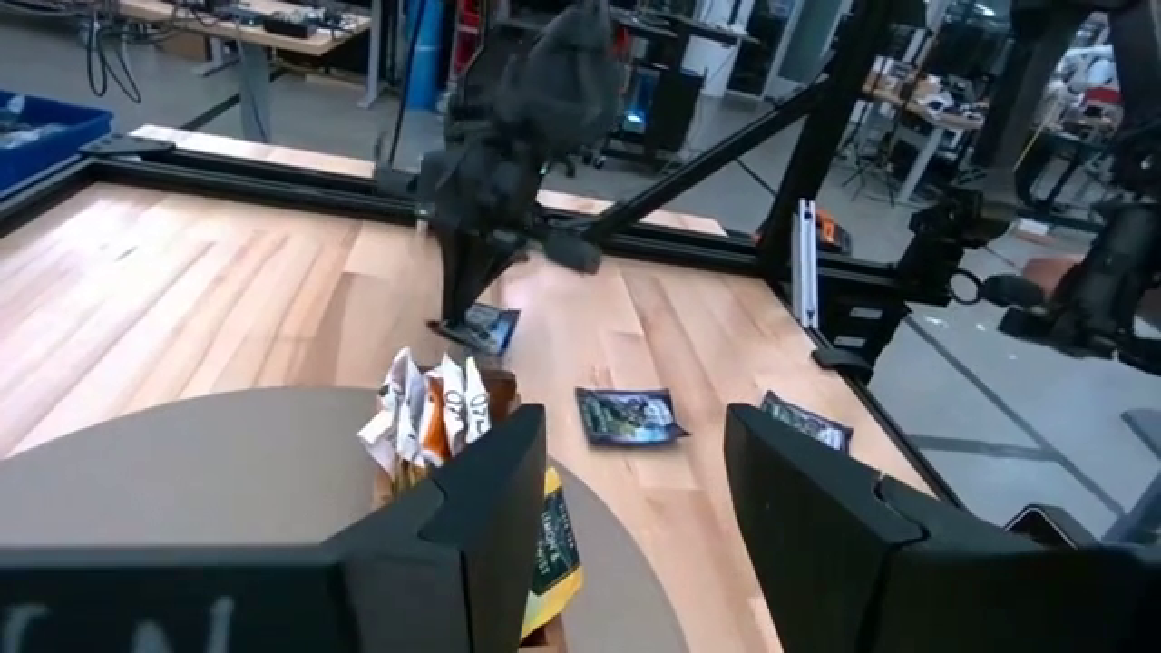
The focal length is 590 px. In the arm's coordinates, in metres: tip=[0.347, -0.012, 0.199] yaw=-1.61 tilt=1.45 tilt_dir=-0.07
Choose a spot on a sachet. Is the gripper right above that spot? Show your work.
Sachet: pixel (483, 331)
Going straight down, the gripper lands: below the picture
Offset right in the picture ≈ -0.060 m
Offset up in the picture ≈ 0.338 m
Picture right, in the arm's axes = (cos(yaw), sin(yaw)) = (cos(-1.61), sin(-1.61)) = (-0.039, -0.999)
Picture up, in the arm's axes = (-sin(yaw), cos(yaw)) = (0.999, -0.039)
Move = offset right * picture right + offset up * picture up = -0.060 * (-0.039, -0.999) + 0.338 * (0.999, -0.039) = (0.340, 0.047) m
New position = tip + move = (0.347, -0.012) + (0.340, 0.047) = (0.687, 0.035) m
Distance to move = sqrt(0.340^2 + 0.047^2) = 0.343 m
Lined up (within 0.02 m)? 0.343 >= 0.02, so no
